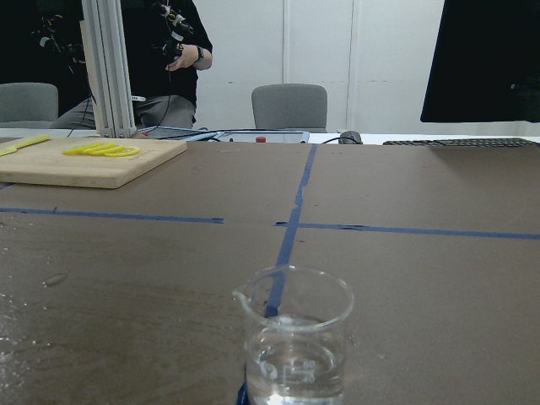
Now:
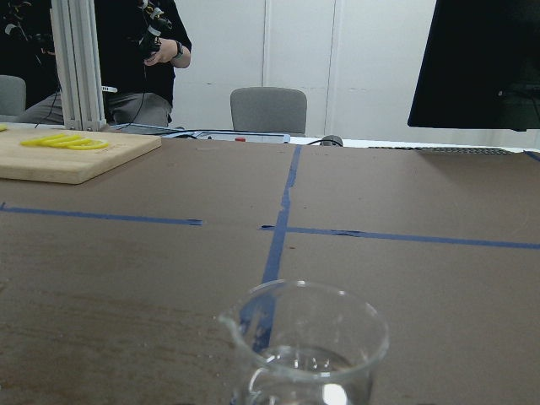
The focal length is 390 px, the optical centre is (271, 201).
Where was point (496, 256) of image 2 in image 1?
[486, 245]
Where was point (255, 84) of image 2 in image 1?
[275, 81]
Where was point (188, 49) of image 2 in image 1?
[209, 51]
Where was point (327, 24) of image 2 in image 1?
[346, 19]
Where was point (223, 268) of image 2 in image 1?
[241, 259]
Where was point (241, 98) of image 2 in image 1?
[262, 96]
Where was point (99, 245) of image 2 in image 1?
[137, 241]
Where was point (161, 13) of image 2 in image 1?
[183, 19]
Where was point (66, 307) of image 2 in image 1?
[115, 292]
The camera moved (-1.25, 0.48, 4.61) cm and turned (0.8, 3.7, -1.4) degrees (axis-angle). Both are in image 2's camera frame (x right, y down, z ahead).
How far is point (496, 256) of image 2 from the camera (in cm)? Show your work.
Same point in image 1: (486, 245)
Lens distortion: small
With the camera's turn undone = (486, 245) rotated by (-0.8, -3.7, 1.4) degrees = (453, 254)
Shift in x = 453 - 496 = -43 px
Pixels from centre = 453 - 271 = 182 px
Depth = (focal length * move right - pixels from centre * move ahead) / shift = (390 * (-1.25) - 182 * 4.61) / (-43) = (-487.5 - 839.02) / (-43) = -1326.52 / (-43) = 30.8 cm
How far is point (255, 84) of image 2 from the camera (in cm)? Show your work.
Same point in image 1: (275, 81)
Lens distortion: small
With the camera's turn undone = (275, 81) rotated by (-0.8, -3.7, 1.4) degrees = (253, 87)
Shift in y = 87 - 84 = 3 px, too small to triangulate
Estimated depth ≈ 254.0 cm
